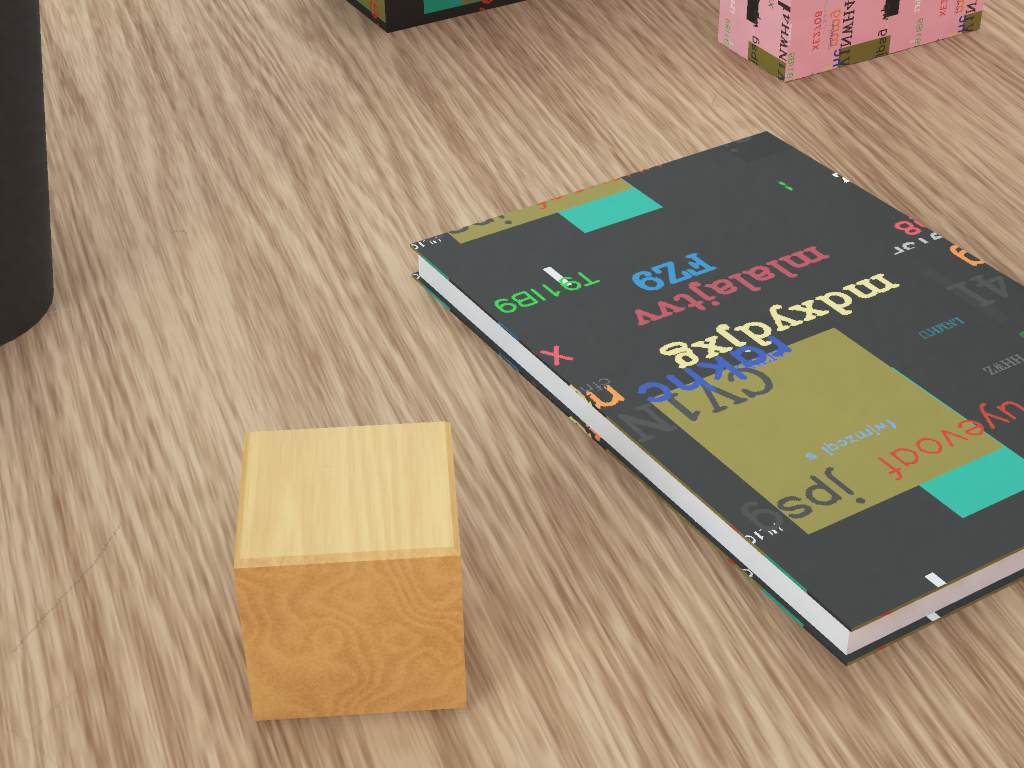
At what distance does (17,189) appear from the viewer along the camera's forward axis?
1.533ft

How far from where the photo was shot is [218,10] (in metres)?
0.68

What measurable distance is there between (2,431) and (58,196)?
126 mm

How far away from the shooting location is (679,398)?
44.4 cm

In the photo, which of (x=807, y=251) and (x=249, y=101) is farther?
(x=249, y=101)

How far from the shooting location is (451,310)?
49.9 cm

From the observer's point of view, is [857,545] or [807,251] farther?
[807,251]

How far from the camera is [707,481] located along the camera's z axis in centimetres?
41.7

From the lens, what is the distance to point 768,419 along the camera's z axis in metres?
0.44

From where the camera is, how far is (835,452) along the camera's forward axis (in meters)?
0.42

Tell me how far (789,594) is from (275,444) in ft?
0.39

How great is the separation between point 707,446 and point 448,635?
0.324ft

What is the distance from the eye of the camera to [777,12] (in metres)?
0.61

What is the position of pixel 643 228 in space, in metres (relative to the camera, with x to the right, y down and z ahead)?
(0.038, -0.045, 0.515)

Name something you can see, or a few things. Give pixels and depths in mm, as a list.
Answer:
- cube [350,571]: 347 mm

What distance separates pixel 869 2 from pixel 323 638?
360 mm

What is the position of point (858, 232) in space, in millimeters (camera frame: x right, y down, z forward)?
(100, -44, 511)

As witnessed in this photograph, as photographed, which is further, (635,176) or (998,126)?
(998,126)
